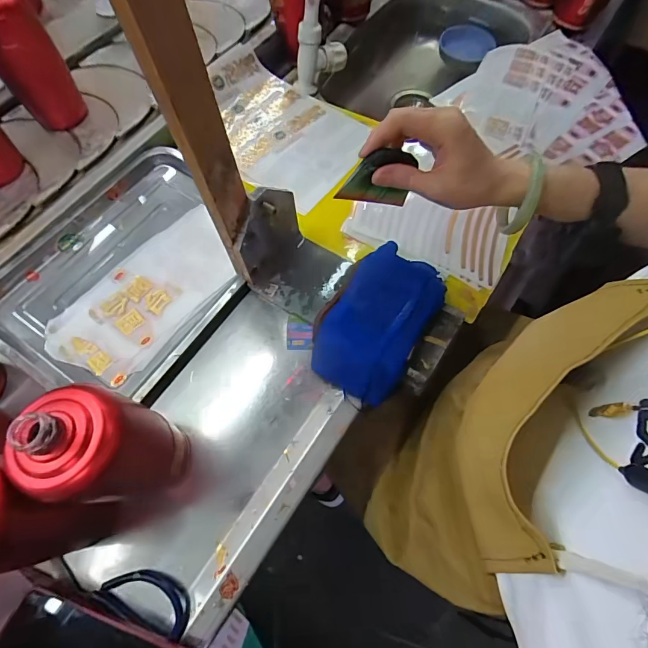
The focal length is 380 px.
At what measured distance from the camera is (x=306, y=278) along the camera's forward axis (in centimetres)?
49.6

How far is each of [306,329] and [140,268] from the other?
23.6cm

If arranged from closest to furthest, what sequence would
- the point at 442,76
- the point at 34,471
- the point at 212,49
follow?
1. the point at 34,471
2. the point at 212,49
3. the point at 442,76

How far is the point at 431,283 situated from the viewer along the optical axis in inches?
17.52

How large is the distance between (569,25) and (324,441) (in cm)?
89.4

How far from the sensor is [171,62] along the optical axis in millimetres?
251

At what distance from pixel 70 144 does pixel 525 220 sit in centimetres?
63.6

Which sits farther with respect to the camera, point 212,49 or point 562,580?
point 212,49

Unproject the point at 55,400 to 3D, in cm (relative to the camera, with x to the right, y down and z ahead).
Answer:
(-19.2, 5.5, 27.3)

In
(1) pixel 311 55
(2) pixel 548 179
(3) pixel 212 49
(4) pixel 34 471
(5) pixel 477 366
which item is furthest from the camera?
(3) pixel 212 49

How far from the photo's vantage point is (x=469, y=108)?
0.615m

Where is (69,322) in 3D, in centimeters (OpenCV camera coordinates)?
(-31.3, -0.2, 47.0)

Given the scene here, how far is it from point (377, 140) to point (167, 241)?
328 mm

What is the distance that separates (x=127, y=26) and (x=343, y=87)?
0.697 meters

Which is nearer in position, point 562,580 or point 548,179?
point 562,580

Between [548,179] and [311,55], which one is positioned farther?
[311,55]

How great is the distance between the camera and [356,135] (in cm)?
59.4

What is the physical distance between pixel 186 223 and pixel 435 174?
0.350 meters

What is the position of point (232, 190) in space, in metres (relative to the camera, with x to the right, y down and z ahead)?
(-0.087, -0.127, 0.363)

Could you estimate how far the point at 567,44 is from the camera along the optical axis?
0.713 m

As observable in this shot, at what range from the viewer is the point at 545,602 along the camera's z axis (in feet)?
0.612

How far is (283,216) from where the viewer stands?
454 millimetres

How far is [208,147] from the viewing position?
31.2 cm
